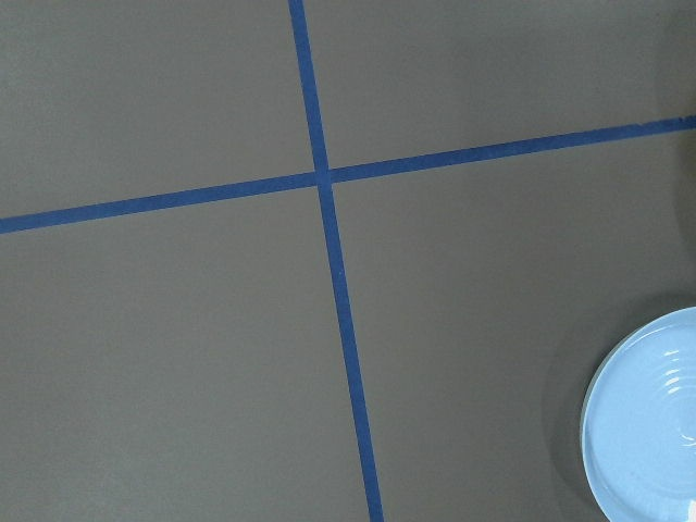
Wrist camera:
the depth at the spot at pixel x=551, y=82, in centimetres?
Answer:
36.6 centimetres
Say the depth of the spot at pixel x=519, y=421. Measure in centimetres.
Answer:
37.5 centimetres
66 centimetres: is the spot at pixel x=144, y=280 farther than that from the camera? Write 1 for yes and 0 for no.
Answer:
0
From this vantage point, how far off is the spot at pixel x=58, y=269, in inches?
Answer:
13.9 inches
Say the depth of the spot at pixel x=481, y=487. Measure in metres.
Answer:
0.376 metres
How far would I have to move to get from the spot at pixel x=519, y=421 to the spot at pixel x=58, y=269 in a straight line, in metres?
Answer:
0.350 metres
